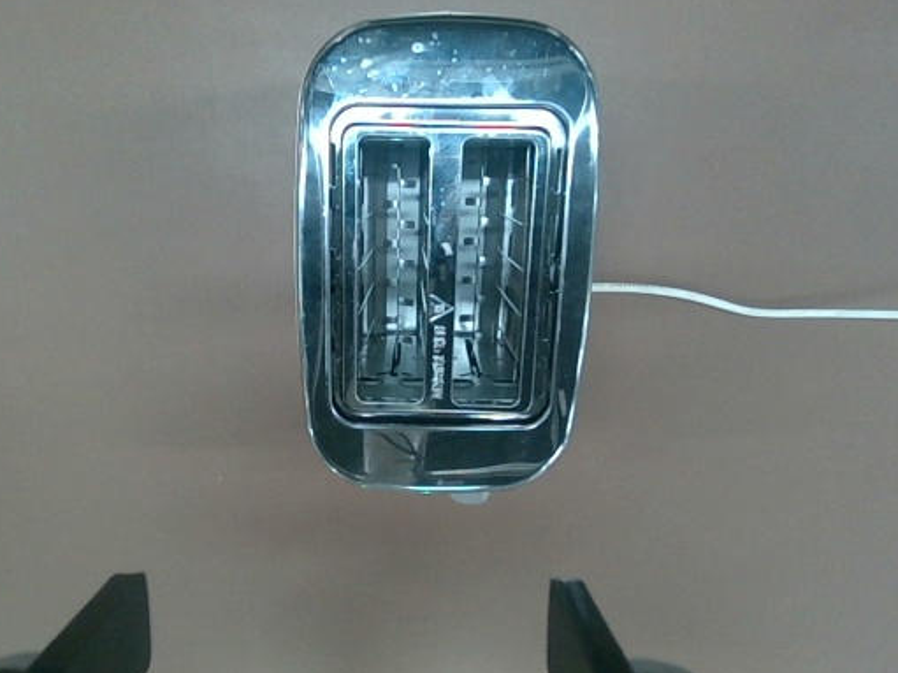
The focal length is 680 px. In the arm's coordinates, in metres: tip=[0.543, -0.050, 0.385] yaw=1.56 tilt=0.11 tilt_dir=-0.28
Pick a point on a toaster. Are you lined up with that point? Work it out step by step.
Toaster: at (445, 248)
Spot straight below the gripper: (388, 366)
Gap right in the picture ≈ 0.030 m
Gap up in the picture ≈ 0.065 m
Picture right, in the arm's axes = (cos(yaw), sin(yaw)) = (cos(1.56), sin(1.56)) = (0.011, 1.000)
Picture up, in the arm's axes = (-sin(yaw), cos(yaw)) = (-1.000, 0.011)
Move = gap right · picture right + gap up · picture up = 0.030 · (0.011, 1.000) + 0.065 · (-1.000, 0.011) = (-0.065, 0.031) m
New position = tip + move = (0.543, -0.050) + (-0.065, 0.031) = (0.478, -0.019) m
Distance to move = √((-0.065)² + 0.031²) = 0.072 m
Lined up (within 0.02 m)? 0.072 ≥ 0.02, so no
